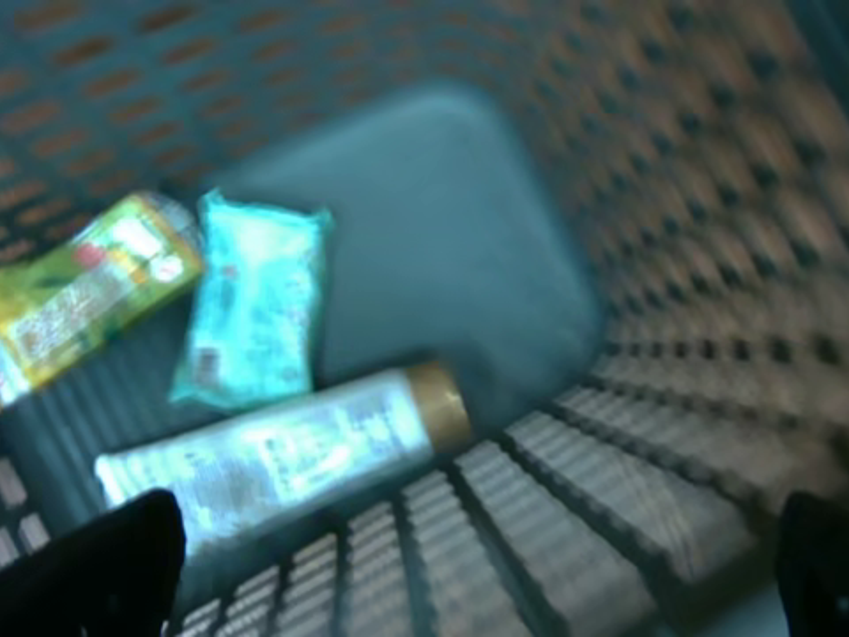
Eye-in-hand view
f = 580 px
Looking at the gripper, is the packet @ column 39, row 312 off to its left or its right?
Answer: left
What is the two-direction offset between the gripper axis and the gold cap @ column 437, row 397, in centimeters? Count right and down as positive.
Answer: [-1.8, 11.2]
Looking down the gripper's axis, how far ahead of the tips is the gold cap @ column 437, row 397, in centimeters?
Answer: 20.6
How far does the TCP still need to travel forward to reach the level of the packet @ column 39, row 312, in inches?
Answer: 8.2
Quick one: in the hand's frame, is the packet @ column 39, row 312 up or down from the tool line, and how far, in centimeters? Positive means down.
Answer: 6.0
